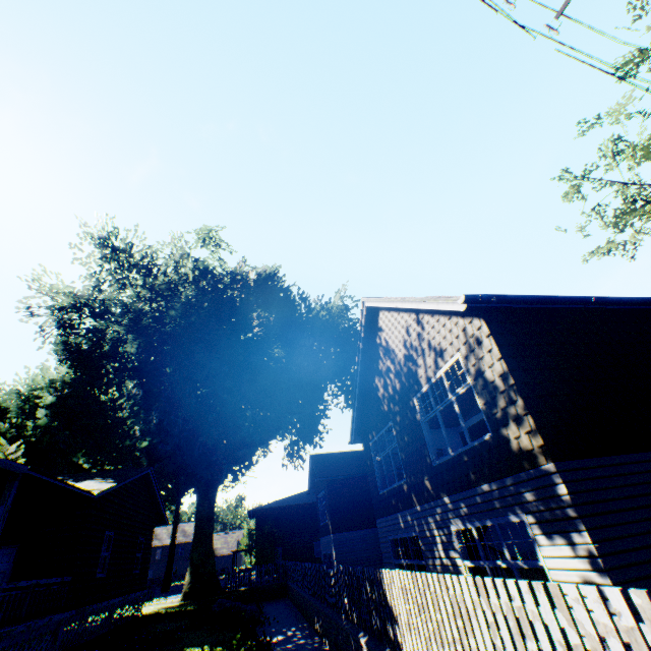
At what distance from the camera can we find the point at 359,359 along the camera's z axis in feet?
47.5

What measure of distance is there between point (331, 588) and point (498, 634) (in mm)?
9622

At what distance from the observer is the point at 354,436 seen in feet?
50.5

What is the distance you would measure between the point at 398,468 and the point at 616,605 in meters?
22.3

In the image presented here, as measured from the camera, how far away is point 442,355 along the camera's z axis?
28.8 feet

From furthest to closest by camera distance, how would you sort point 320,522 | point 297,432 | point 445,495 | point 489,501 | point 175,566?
point 175,566 → point 297,432 → point 320,522 → point 445,495 → point 489,501

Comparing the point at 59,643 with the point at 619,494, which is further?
the point at 59,643

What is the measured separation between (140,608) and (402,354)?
21.3m

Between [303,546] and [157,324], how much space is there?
32.3m

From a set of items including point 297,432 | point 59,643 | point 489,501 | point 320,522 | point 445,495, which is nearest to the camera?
point 489,501

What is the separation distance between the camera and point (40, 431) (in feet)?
165

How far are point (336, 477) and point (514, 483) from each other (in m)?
18.8

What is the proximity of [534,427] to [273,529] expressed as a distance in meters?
39.2

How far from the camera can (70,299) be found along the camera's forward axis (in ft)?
77.2

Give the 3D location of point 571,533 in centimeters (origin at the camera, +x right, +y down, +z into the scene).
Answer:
(394, 334, 522)

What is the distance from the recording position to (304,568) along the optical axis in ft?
55.8

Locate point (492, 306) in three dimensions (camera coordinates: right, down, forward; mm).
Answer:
(3749, -422, 7293)

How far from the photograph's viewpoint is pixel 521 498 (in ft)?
20.3

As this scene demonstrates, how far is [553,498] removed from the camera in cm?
552

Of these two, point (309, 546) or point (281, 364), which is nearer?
point (281, 364)

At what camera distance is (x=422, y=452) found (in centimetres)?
985

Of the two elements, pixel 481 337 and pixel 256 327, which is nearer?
pixel 481 337

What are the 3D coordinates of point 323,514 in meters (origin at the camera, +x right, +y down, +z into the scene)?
(-0.12, 15.40, 26.56)
